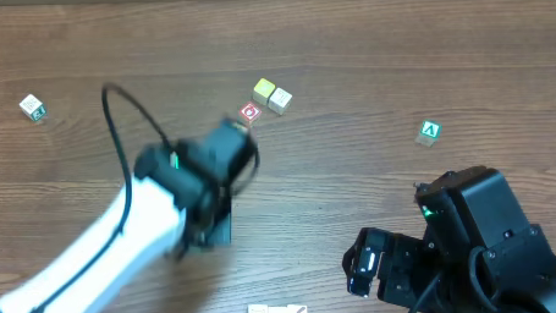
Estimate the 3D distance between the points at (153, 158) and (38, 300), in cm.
17.3
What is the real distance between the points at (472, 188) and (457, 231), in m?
0.040
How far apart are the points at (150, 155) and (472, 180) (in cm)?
27.8
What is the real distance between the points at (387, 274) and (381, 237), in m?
0.040
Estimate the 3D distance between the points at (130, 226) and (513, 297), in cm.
29.7
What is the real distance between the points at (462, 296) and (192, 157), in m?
0.290
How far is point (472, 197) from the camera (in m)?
0.402
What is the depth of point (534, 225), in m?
0.408
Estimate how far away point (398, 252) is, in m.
0.523
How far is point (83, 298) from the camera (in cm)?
44.6
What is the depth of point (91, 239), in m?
0.477
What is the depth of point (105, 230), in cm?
48.3
